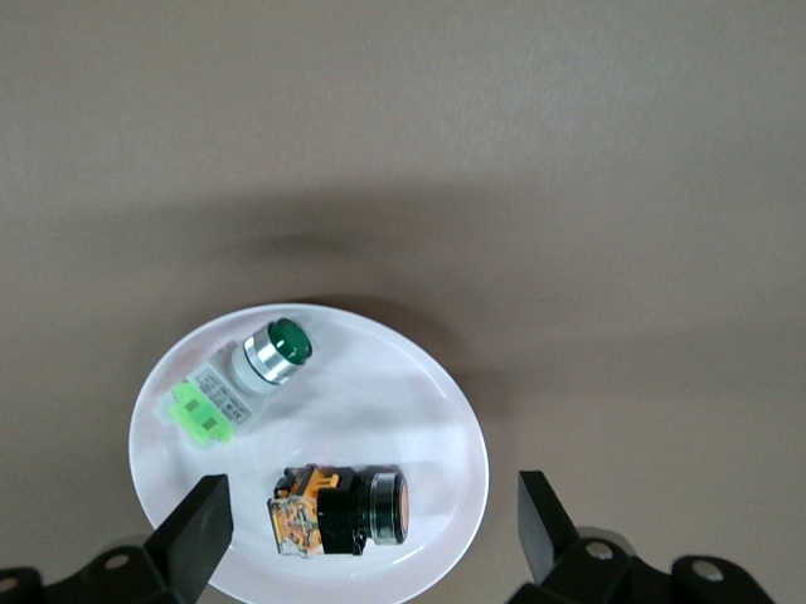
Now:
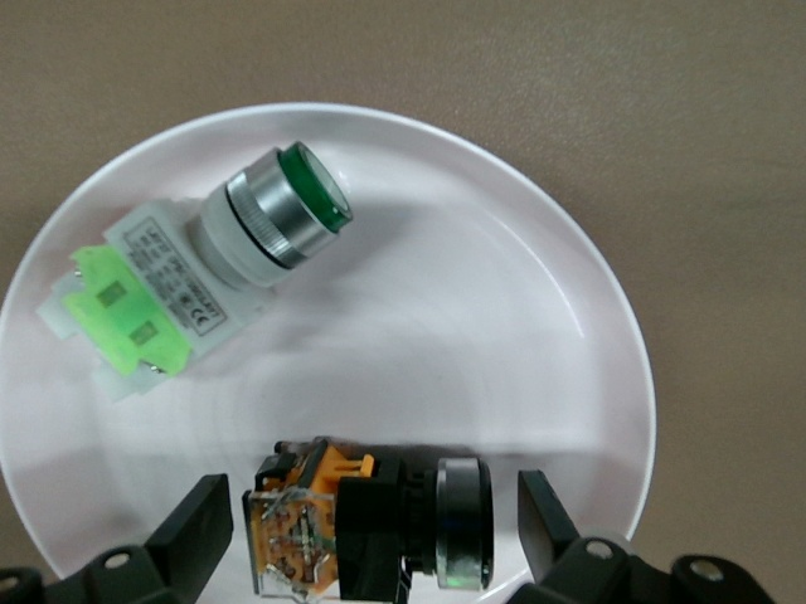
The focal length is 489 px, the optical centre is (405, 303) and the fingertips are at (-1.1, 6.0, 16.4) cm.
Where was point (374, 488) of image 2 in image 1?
[336, 494]
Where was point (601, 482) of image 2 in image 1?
[472, 481]
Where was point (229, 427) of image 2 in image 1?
[257, 462]
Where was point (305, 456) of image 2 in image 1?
[301, 476]
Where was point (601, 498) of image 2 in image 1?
[473, 490]
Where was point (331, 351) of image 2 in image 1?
[311, 416]
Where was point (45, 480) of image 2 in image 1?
[160, 495]
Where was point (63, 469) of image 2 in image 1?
[168, 489]
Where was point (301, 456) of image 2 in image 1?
[299, 476]
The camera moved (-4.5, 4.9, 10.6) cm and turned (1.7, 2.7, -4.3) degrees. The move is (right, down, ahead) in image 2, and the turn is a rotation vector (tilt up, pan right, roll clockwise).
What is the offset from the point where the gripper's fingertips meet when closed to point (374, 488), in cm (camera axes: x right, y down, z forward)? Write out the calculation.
Match in image 1: (336, 494)
Lens distortion: small
Corrected for the turn = (336, 494) rotated by (-1.7, -2.7, 4.3) degrees = (296, 506)
Shift in x = 296 - 374 = -78 px
Pixels from centre = 296 - 405 = -109 px
Depth = (focal length × move right - pixels from centre × move ahead) / shift = (489 × (-4.5) - (-109) × 10.6) / (-78) = (-2200.5 - (-1155.4)) / (-78) = -1045.1 / (-78) = 13.4 cm
Right of the camera = (x - centre x) × depth / focal length = (374 - 405) × 13.4 / 489 = -0.8 cm
Down from the camera = (y - centre y) × depth / focal length = (488 - 303) × 13.4 / 489 = 5.1 cm
From the fingertips = (right, down, depth) - fingertips = (-0.8, 5.1, 13.4) - (-1.1, 6.0, 16.4) = (0.3, -0.9, -3.0) cm
Would closing now pinch that exact spot? maybe
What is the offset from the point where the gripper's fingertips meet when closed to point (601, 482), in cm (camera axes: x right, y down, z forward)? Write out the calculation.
Match in image 1: (472, 481)
Lens distortion: small
Corrected for the turn = (472, 481) rotated by (-1.7, -2.7, 4.3) degrees = (435, 500)
Shift in x = 435 - 601 = -166 px
Pixels from centre = 435 - 405 = 30 px
Depth = (focal length × move right - pixels from centre × move ahead) / shift = (489 × (-4.5) - 30 × 10.6) / (-166) = (-2200.5 - 318) / (-166) = -2518.5 / (-166) = 15.2 cm
Right of the camera = (x - centre x) × depth / focal length = (601 - 405) × 15.2 / 489 = 6.1 cm
Down from the camera = (y - centre y) × depth / focal length = (482 - 303) × 15.2 / 489 = 5.6 cm
From the fingertips = (right, down, depth) - fingertips = (6.1, 5.6, 15.2) - (-1.1, 6.0, 16.4) = (7.2, -0.4, -1.2) cm
Would closing now pinch that exact spot? no
